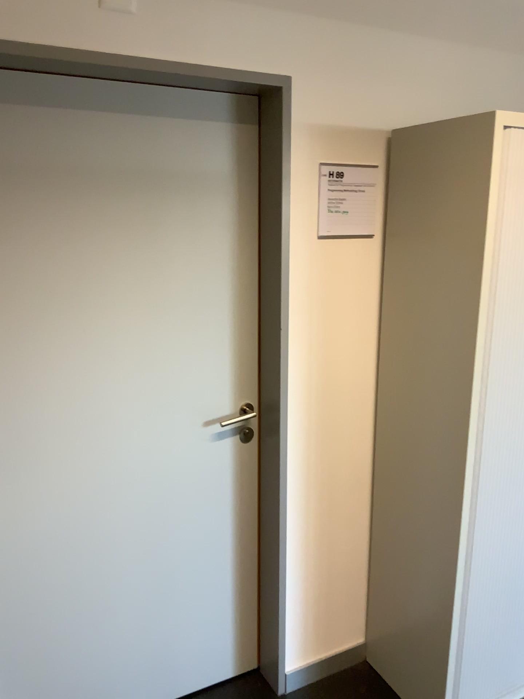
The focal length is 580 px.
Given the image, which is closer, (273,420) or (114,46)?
(114,46)

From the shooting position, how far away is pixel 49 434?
164 cm

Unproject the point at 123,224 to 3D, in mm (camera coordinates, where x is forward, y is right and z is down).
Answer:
(1617, -385, -328)

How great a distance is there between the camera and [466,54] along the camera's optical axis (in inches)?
74.7

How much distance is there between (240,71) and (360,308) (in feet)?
2.63

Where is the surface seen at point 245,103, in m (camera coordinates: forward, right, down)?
(1.70, -0.04, -0.70)

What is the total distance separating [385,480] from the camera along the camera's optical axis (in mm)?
1965

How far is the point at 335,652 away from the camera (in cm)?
214

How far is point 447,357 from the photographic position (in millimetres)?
1670

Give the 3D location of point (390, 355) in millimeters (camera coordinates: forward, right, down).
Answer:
(1878, 418, 43)

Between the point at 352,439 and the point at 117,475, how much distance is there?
30.8 inches

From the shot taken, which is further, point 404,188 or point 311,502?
point 311,502

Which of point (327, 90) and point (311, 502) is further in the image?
point (311, 502)

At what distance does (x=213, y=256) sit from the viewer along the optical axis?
1773mm

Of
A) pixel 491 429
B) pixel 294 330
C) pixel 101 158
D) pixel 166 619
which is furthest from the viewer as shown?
pixel 166 619

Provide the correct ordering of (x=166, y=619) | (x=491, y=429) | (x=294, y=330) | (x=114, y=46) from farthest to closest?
(x=166, y=619) > (x=294, y=330) > (x=491, y=429) > (x=114, y=46)

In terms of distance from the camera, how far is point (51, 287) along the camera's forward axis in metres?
1.56

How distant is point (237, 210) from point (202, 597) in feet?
4.27

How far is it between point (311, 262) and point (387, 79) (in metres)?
0.61

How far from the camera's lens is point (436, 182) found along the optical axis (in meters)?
1.63

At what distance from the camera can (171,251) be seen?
1701mm

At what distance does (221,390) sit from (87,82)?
96 cm

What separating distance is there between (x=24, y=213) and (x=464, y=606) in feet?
5.58
